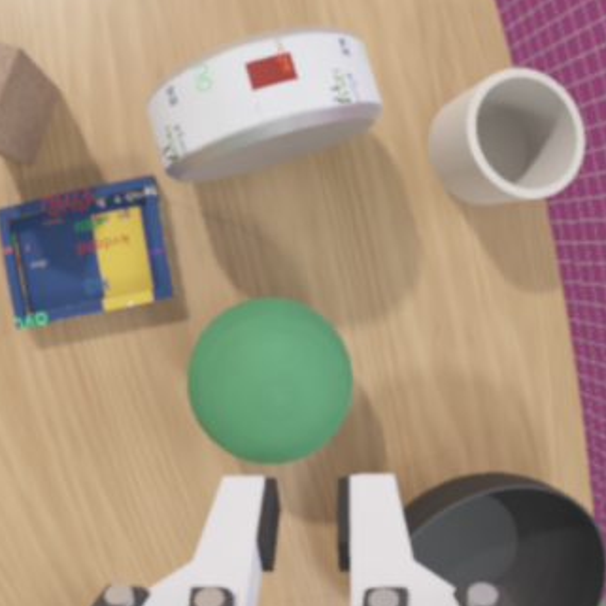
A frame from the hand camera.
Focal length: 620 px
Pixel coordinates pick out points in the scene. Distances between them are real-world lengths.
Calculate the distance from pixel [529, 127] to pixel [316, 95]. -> 13.6 centimetres
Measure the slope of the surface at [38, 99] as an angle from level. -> 90°
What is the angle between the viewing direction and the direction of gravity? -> 9°
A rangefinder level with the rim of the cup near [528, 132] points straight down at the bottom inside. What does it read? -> 4.6 centimetres
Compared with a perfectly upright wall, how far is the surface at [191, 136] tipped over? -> 45°
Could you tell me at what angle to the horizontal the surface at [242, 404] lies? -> 23°
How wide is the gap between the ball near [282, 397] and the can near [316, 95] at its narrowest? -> 5.1 centimetres
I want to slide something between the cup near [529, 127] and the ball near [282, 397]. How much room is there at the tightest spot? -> 8.5 centimetres
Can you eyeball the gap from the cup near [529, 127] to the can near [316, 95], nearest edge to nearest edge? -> 3.5 centimetres
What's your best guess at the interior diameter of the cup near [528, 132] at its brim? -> 4.8 centimetres
